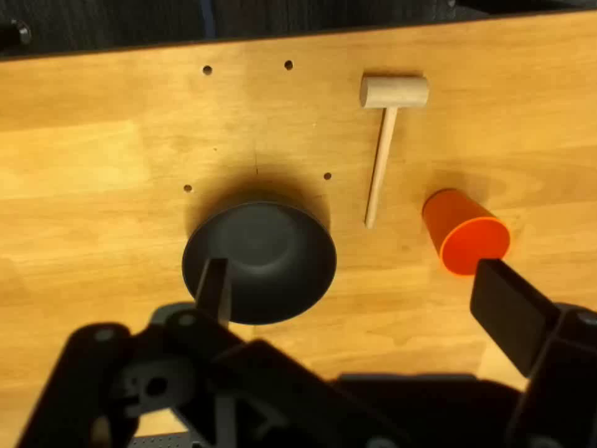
depth at the spot at pixel [328, 226]: 56.9 cm.
the spot at pixel [320, 134] → the spot at pixel [393, 313] length: 29.9 cm.
which nearer the spot at pixel [160, 47] vs the spot at pixel [393, 313]: The spot at pixel [160, 47].
the spot at pixel [271, 177] camera distance: 52.4 cm.
the spot at pixel [92, 376] depth: 9.0 cm.
the spot at pixel [336, 216] z-depth: 55.9 cm.
the spot at pixel [320, 134] camera range: 50.3 cm.
